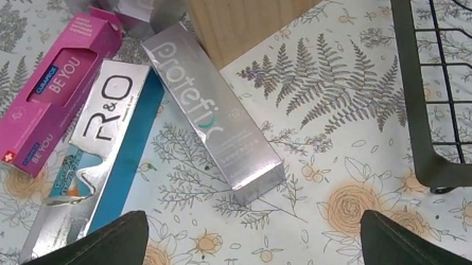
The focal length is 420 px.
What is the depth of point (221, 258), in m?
0.326
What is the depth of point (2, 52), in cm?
43.5
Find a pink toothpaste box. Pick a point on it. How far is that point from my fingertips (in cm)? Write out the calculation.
Where the fingertips would meet: at (252, 220), depth ~ 14.9 cm
Pink toothpaste box: at (41, 111), depth ~ 36.0 cm
Forward = object depth - fingertip depth = 36.0 - 14.9 = 21.1 cm
Right of the fingertips ~ -18.5 cm
Down from the fingertips ~ -6.7 cm
Distance = sqrt(forward**2 + right**2 + down**2) = sqrt(21.1**2 + (-18.5)**2 + (-6.7)**2) = 28.9 cm
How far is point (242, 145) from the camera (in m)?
0.318
